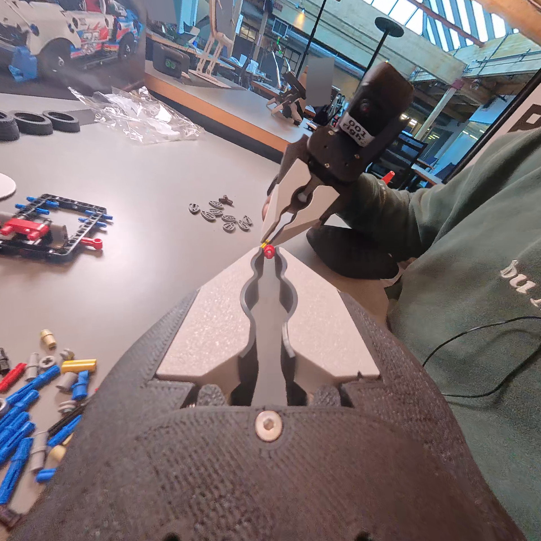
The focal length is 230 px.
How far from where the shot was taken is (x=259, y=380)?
0.611 ft

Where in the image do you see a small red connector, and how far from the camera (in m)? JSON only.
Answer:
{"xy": [268, 252], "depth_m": 0.145}

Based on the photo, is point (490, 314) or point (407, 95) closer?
point (407, 95)

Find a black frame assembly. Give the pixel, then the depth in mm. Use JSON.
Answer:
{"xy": [55, 225], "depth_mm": 188}

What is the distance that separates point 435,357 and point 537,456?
0.087 m

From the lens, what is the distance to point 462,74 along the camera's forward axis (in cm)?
496.5

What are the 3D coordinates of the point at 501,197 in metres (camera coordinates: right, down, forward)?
(0.266, -0.083, 0.261)

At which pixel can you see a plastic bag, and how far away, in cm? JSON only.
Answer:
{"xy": [137, 117], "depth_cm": 47.2}

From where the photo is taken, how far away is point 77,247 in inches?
8.06

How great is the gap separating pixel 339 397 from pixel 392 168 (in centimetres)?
375.9

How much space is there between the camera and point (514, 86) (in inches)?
182.87

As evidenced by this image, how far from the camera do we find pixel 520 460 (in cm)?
15.9

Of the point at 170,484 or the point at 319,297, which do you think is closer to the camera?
the point at 170,484

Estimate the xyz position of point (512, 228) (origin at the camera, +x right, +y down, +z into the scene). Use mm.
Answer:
(250, -43, 235)

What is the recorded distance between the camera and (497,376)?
0.610 feet

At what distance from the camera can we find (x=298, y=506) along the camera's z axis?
40 mm

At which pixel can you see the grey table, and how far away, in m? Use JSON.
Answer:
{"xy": [146, 263], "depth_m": 0.228}

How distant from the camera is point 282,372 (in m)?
0.198

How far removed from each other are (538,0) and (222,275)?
6129 mm
